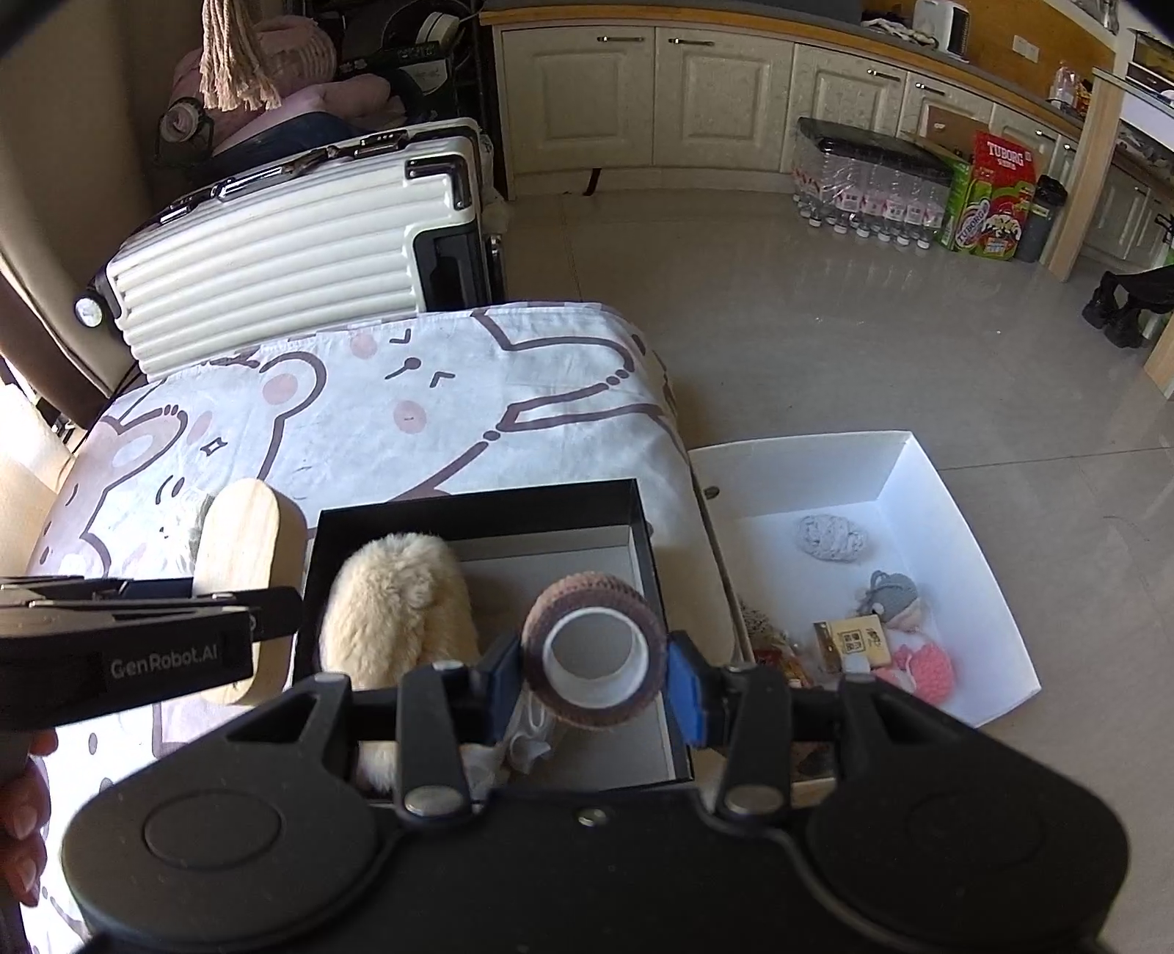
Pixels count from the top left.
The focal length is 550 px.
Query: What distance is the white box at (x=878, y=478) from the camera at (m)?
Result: Roughly 0.565 metres.
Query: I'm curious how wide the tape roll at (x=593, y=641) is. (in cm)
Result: It measures about 3.5 centimetres.
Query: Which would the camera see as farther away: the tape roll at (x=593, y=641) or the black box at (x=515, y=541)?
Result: The black box is further away.
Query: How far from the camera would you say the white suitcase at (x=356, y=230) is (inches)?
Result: About 18.2 inches from the camera.
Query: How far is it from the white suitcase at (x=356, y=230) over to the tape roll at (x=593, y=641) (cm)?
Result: My estimate is 51.7 centimetres.
